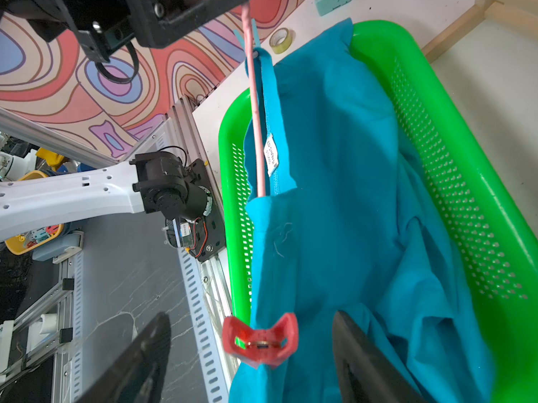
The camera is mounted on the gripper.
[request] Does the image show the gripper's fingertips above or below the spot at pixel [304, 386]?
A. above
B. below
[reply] A
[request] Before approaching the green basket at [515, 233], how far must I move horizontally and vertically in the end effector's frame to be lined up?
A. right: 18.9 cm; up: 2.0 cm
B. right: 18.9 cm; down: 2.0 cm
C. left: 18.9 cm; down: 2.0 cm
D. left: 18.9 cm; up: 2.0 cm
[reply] B
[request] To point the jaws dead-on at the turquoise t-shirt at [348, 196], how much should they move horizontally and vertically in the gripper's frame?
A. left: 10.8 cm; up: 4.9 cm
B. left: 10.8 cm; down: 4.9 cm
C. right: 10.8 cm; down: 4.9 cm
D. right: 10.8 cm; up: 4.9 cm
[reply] C
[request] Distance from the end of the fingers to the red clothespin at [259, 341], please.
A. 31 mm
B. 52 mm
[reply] A
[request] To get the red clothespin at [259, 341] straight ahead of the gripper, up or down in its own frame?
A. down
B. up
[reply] A
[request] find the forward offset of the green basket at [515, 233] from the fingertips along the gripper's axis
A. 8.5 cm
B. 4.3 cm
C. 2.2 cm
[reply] A
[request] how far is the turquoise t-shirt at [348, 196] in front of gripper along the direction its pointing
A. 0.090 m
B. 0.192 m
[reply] B
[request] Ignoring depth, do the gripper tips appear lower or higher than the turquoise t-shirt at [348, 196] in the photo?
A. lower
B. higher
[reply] A
